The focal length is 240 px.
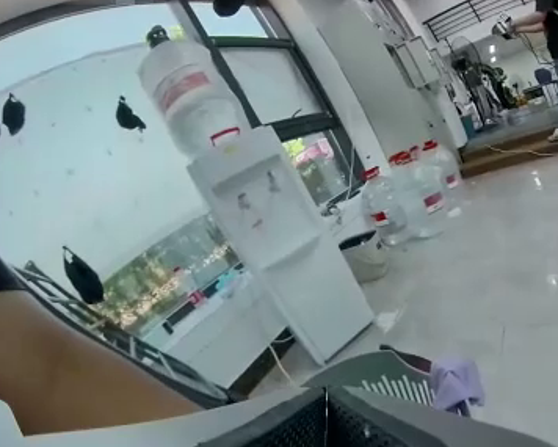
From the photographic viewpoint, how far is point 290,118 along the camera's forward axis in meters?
1.841

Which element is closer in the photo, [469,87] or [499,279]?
[499,279]

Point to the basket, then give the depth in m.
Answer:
(384, 378), 0.319 m

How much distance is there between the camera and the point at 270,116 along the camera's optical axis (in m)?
1.750

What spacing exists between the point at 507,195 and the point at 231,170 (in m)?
1.672

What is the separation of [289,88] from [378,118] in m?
0.776

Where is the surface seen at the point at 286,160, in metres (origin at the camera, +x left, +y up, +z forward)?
(-0.020, 0.205, 0.787)

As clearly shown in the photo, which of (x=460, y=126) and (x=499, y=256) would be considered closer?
(x=499, y=256)

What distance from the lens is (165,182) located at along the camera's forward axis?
50.87 inches

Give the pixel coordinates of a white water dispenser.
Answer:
[268, 250]

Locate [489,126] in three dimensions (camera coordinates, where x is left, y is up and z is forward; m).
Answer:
(-2.899, 1.587, 2.578)

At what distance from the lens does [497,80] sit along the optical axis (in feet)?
10.888

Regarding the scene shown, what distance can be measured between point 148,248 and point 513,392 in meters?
1.504

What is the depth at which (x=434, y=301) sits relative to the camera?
0.737 meters

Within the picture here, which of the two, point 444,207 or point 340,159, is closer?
point 444,207

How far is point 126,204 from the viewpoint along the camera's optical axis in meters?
1.162

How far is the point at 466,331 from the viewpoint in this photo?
52.4 centimetres

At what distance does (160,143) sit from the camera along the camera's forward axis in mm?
1320

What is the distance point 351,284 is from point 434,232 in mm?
797
